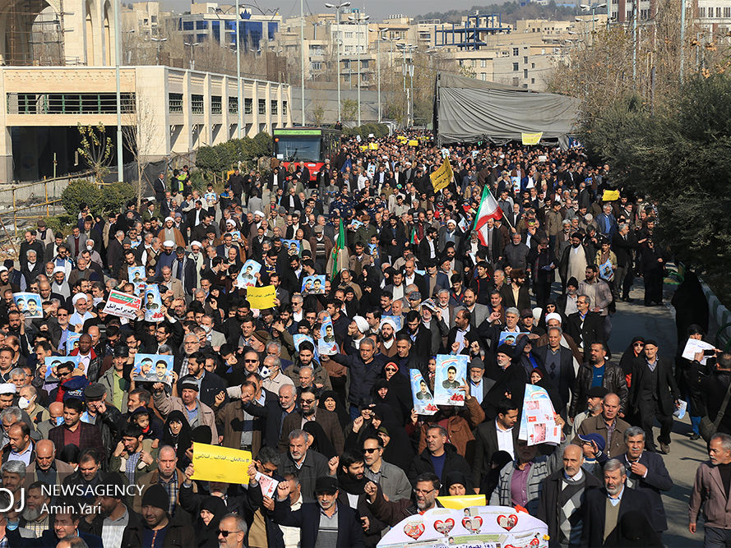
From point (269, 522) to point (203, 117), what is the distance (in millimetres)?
53956

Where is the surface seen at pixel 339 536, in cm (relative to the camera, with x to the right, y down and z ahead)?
(-17, 166, 700)

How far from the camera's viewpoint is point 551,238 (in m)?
20.5

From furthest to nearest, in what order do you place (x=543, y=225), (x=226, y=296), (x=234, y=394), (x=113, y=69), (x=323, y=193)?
1. (x=113, y=69)
2. (x=323, y=193)
3. (x=543, y=225)
4. (x=226, y=296)
5. (x=234, y=394)

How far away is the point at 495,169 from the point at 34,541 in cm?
2910

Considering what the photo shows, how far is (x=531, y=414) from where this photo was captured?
27.1ft

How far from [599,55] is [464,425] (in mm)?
46806

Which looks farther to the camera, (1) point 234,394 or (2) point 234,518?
(1) point 234,394

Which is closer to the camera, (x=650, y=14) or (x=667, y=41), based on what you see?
(x=667, y=41)

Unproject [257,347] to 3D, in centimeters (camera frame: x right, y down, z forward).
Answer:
(-108, 74, 1109)

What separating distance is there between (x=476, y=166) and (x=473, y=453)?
30.4 metres

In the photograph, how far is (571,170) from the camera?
3596 centimetres

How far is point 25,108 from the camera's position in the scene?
50.5m

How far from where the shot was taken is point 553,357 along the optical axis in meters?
11.0

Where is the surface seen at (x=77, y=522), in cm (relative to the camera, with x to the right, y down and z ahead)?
(-182, 157, 697)

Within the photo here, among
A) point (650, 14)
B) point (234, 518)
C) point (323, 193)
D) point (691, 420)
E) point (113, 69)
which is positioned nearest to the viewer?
point (234, 518)

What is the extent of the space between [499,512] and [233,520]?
1.56 m

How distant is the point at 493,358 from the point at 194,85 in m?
49.4

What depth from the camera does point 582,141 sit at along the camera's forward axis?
2004 inches

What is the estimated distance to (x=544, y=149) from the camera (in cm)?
5280

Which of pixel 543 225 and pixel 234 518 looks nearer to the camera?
pixel 234 518

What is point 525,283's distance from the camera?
15763 mm

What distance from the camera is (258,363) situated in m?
10.2
